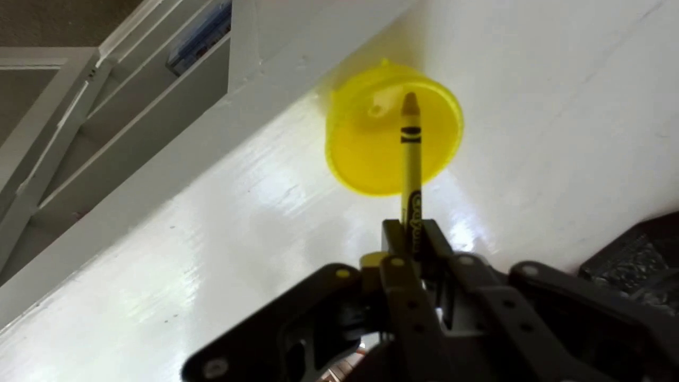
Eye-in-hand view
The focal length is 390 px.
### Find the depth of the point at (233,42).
38.2 cm

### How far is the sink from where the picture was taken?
I can't answer that: there isn't a sink in the photo.

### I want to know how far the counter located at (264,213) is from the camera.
22.3 cm

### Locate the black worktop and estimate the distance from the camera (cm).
I don't see a black worktop.

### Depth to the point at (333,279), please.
11.6 cm

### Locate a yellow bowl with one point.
(365,148)

